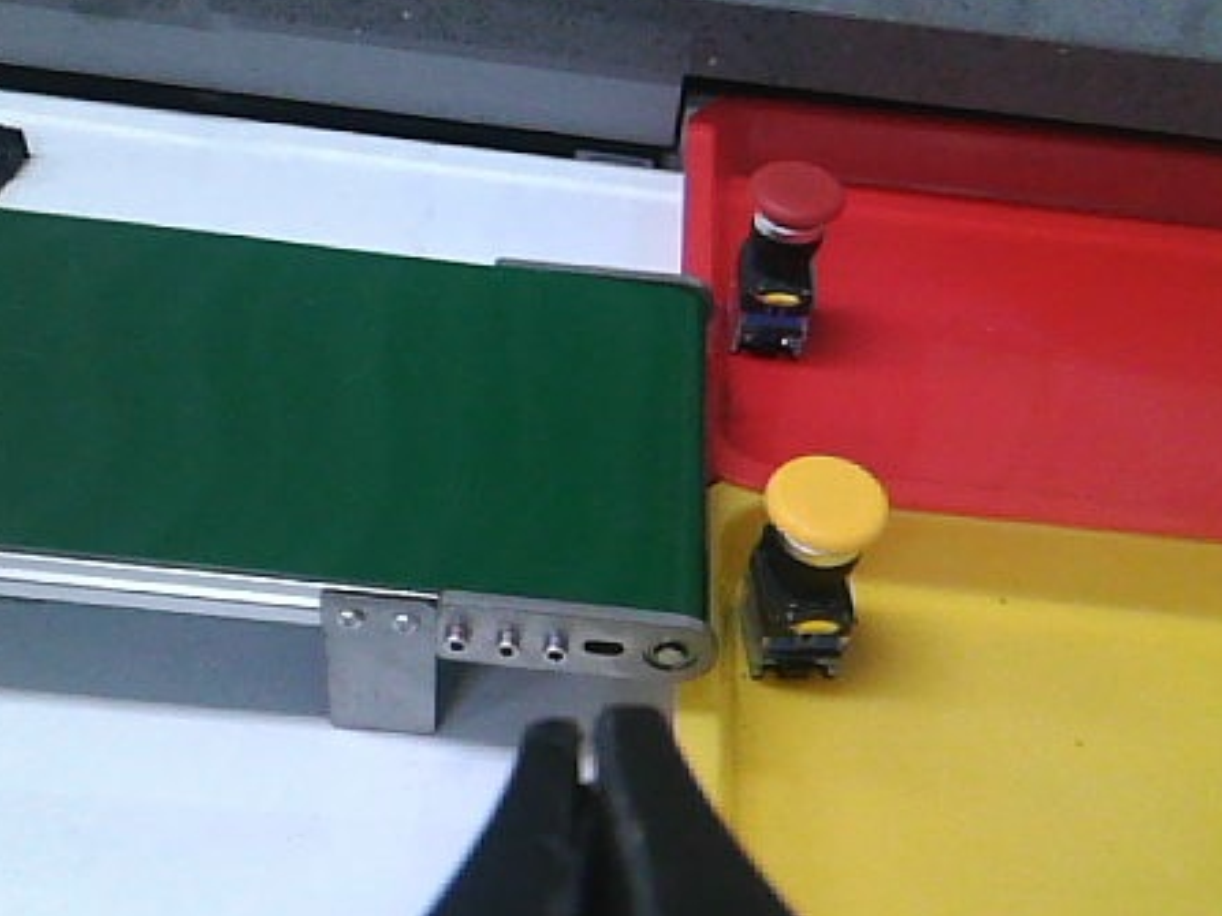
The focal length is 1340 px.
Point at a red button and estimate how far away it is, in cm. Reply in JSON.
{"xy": [796, 195], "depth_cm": 51.8}
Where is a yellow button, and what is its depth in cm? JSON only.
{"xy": [826, 504], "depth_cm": 40.9}
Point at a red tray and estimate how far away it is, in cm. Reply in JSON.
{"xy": [1075, 332], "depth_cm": 59.2}
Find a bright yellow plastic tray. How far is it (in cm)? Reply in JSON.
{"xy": [1119, 805], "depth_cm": 43.0}
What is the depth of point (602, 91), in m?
0.635
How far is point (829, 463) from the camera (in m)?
0.420
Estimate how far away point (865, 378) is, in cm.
55.9
